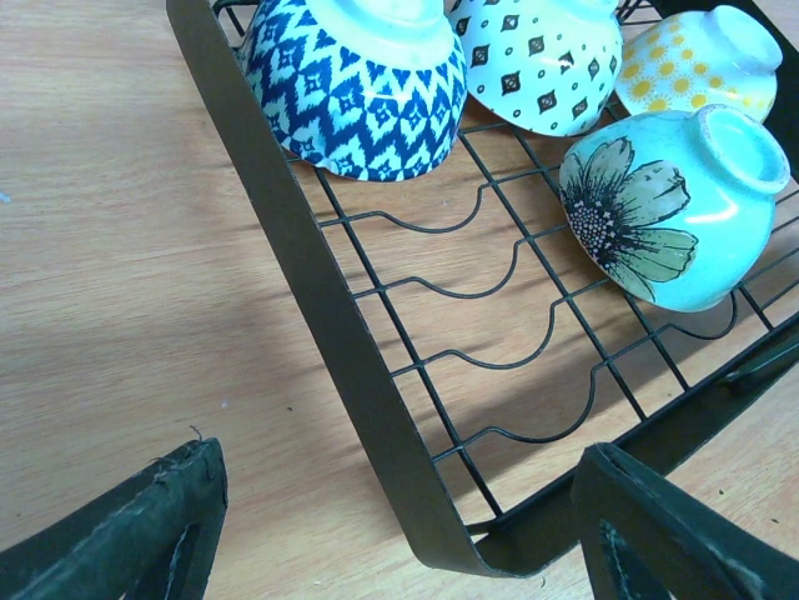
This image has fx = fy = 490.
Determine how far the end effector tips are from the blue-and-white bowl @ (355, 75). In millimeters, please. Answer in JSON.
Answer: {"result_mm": 160}
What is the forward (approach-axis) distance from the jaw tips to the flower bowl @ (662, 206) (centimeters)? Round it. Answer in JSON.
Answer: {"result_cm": 16}
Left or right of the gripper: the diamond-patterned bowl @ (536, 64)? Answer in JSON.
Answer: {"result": "right"}
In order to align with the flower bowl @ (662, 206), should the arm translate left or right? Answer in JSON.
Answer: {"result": "right"}
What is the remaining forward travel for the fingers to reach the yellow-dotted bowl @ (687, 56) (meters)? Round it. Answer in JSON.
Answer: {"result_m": 0.27}
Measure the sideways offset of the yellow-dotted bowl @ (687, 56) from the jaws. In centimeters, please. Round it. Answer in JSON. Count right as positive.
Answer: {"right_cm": 18}
